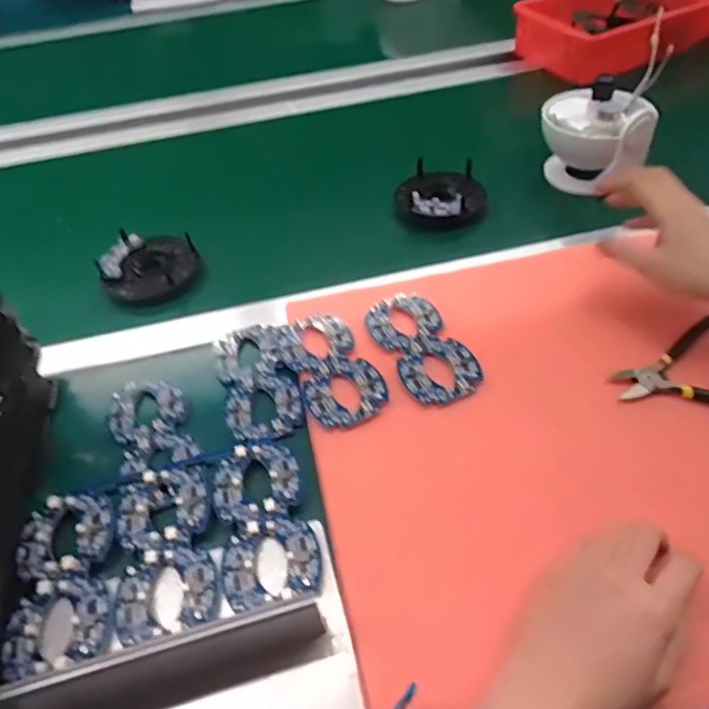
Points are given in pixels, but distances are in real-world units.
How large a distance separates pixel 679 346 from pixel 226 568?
411mm

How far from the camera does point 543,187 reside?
708 millimetres

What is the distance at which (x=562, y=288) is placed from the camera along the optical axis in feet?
1.807

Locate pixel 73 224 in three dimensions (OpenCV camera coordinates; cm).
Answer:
(-49.9, -23.0, 100.9)

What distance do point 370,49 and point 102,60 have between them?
2.111 feet

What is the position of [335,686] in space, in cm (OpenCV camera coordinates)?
(-1.1, 19.9, 34.0)

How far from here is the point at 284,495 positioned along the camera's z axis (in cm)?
41.5

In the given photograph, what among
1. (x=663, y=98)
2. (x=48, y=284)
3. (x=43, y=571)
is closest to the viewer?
(x=43, y=571)

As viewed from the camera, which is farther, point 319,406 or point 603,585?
point 319,406

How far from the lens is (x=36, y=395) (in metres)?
0.486

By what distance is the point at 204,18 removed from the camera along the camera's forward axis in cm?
124.1

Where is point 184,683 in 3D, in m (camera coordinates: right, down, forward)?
(-0.104, 0.201, 0.348)

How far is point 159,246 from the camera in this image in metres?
0.633

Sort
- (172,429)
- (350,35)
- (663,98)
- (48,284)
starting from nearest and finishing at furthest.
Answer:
1. (172,429)
2. (48,284)
3. (350,35)
4. (663,98)

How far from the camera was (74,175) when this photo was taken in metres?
0.975

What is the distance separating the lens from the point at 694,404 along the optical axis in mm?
448

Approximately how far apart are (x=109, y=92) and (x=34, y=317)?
680 mm

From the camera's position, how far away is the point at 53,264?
1017 millimetres

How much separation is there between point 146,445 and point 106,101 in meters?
1.261

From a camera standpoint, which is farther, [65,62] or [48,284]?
[65,62]

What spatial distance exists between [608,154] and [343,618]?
544mm

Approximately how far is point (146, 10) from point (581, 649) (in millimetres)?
1477

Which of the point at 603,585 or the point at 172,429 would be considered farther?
the point at 172,429
